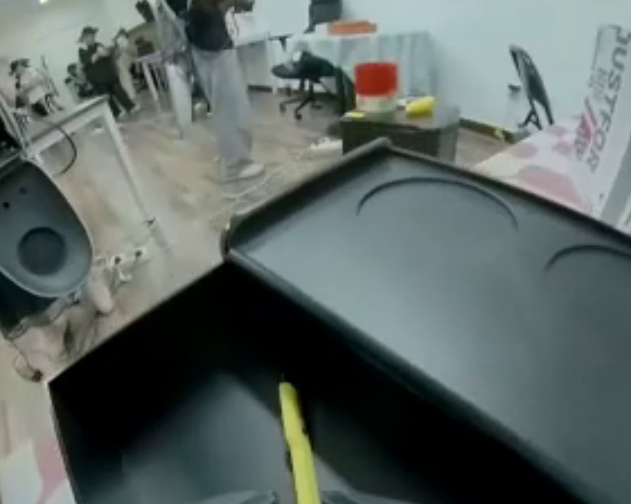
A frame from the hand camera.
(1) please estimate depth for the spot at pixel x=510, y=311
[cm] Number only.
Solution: 12
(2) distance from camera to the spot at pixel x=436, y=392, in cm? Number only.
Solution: 10
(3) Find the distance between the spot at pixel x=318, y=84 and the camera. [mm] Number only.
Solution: 3455
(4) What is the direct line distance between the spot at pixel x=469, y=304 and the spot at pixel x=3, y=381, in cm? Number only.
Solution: 179
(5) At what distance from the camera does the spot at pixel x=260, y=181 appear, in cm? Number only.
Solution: 222
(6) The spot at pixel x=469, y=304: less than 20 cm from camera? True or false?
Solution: True.
